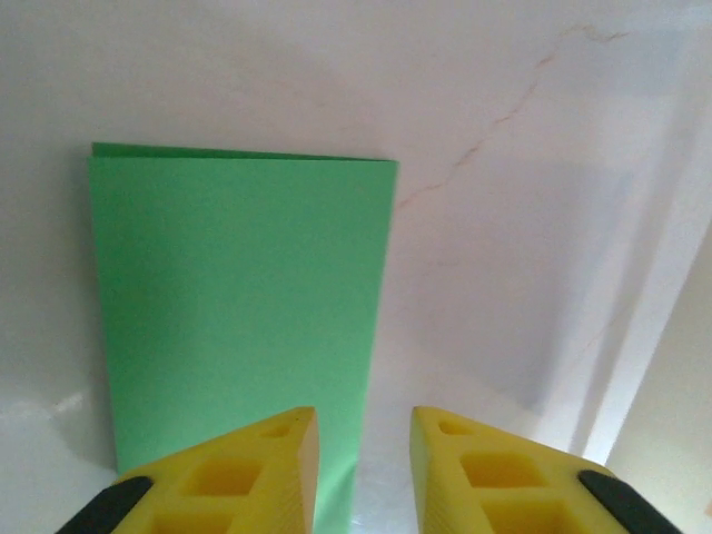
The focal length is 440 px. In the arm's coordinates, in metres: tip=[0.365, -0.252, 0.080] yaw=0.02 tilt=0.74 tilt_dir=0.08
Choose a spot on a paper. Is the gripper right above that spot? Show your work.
Paper: at (238, 289)
Where the gripper would land: (233, 325)
Error right in the image ≈ 0.003 m
Error up in the image ≈ 0.012 m
Image right, in the arm's axes = (cos(yaw), sin(yaw)) = (cos(0.02), sin(0.02)) = (1.000, 0.020)
Image up, in the arm's axes = (-sin(yaw), cos(yaw)) = (-0.020, 1.000)
Move = error right · image right + error up · image up = 0.003 · (1.000, 0.020) + 0.012 · (-0.020, 1.000) = (0.003, 0.012) m
New position = tip + move = (0.365, -0.252) + (0.003, 0.012) = (0.368, -0.240) m
Distance to move = √(0.003² + 0.012²) = 0.012 m
Lined up (within 0.02 m)? 0.012 < 0.02, so yes
